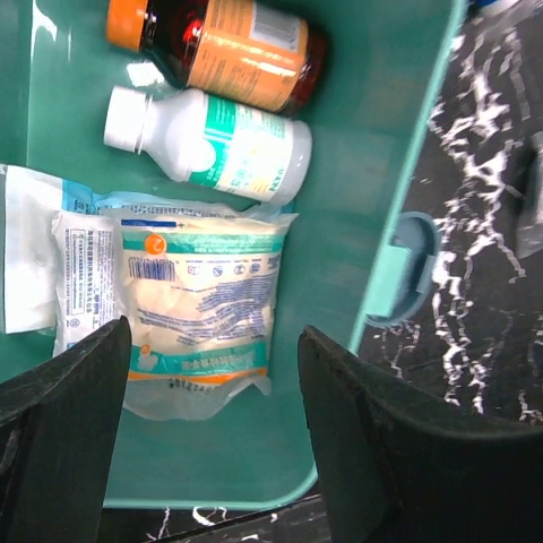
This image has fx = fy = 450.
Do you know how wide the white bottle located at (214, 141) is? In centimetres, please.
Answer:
4.1 cm.
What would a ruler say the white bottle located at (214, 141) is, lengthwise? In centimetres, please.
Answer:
9.8 cm.
